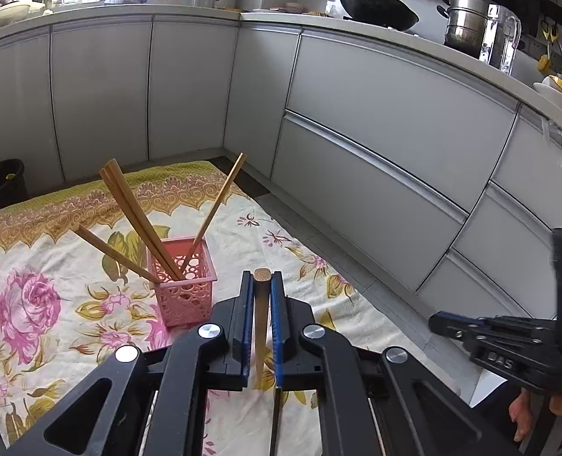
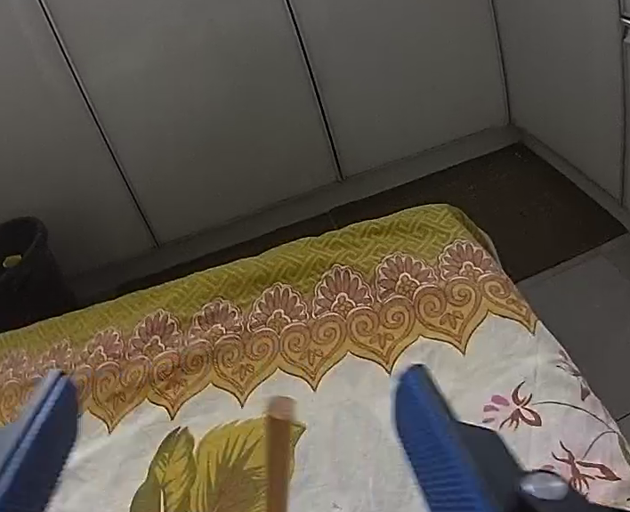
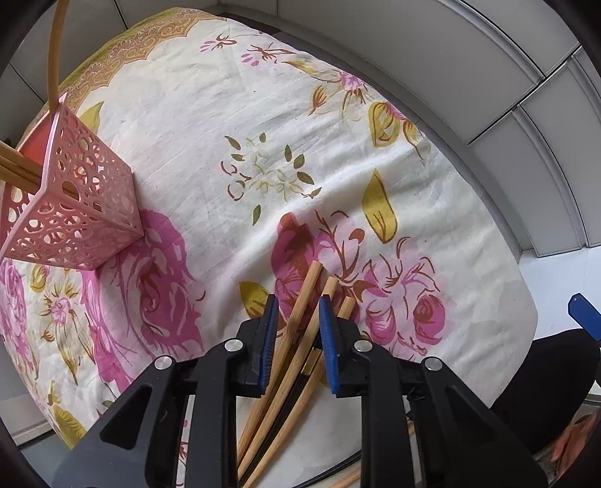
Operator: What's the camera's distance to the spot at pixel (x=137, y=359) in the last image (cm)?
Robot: Approx. 12.9 cm
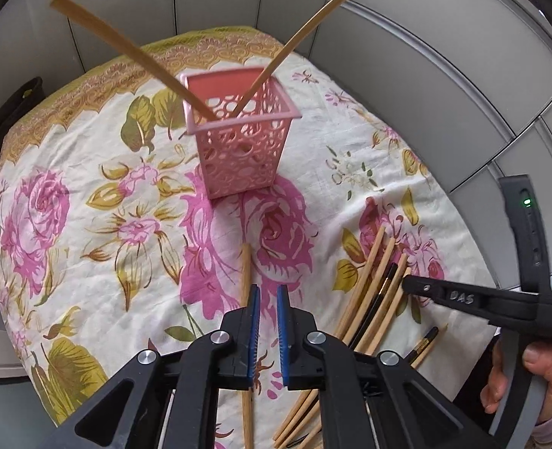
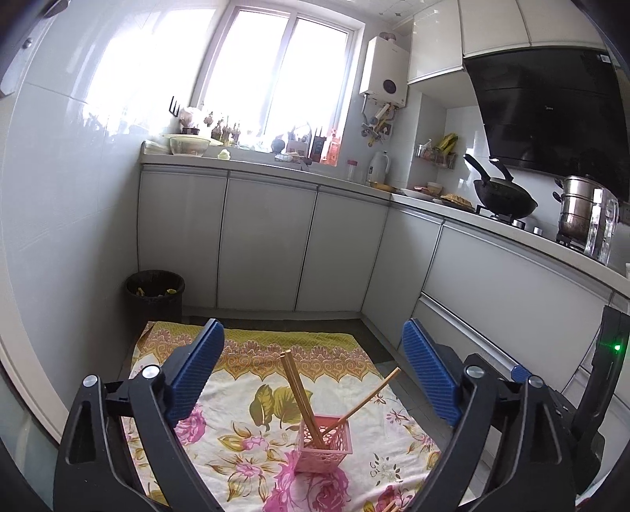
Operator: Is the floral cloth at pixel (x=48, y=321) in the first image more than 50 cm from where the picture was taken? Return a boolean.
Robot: False
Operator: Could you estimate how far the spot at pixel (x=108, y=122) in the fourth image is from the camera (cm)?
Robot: Approx. 24.1 cm
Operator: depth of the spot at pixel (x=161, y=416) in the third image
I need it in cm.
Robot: Approx. 4.3 cm
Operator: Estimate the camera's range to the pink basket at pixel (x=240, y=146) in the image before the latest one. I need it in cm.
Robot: Approx. 16.7 cm
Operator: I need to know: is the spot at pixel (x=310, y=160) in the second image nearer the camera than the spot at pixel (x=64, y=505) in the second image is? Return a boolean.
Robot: False
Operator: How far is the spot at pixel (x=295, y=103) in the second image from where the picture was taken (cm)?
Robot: Approx. 101.9 cm
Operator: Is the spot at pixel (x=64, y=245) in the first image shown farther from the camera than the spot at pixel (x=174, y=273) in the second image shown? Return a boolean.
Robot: False
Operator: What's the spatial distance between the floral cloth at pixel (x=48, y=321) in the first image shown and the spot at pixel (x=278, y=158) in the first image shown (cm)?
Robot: Approx. 97.1 cm
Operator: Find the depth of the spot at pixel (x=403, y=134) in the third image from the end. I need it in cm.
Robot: Approx. 17.1 cm
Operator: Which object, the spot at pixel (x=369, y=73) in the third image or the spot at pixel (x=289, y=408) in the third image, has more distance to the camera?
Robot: The spot at pixel (x=369, y=73) in the third image
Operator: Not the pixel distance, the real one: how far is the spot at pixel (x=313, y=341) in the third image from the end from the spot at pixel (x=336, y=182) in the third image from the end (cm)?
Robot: Approx. 10.6 cm
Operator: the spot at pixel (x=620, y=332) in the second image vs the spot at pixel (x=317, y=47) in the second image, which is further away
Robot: The spot at pixel (x=317, y=47) in the second image
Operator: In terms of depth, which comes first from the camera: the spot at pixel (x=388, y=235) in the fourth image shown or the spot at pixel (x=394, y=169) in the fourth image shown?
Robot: The spot at pixel (x=388, y=235) in the fourth image shown
